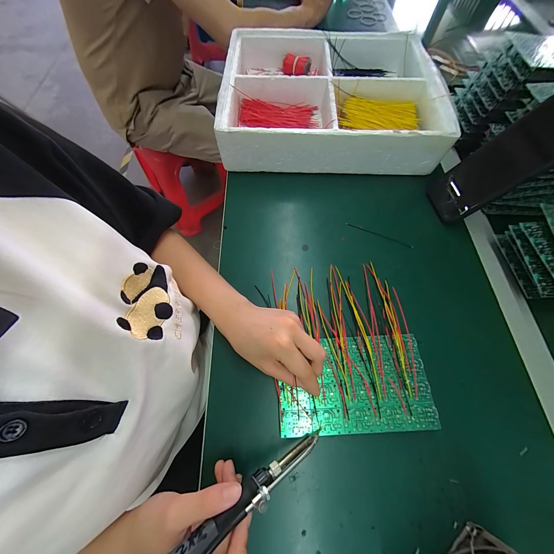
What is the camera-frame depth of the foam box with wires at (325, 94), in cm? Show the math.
Edge pixels: (214, 116), (459, 122)
Actual size across the line of sight ≈ 47.4 cm
Size in the image = √((459 − 214)² + (122 − 116)²) = 245 px
Focal length ≈ 230 px
Distance from the camera = focal length × actual size / size in the image = 230 × 47.4 / 245 = 44.5 cm
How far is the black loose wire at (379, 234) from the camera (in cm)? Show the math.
Edge pixels: (345, 223), (413, 247)
Actual size across the line of sight ≈ 11.5 cm
Size in the image = √((413 − 345)² + (247 − 223)²) = 72 px
Distance from the camera = focal length × actual size / size in the image = 230 × 11.5 / 72 = 36.7 cm
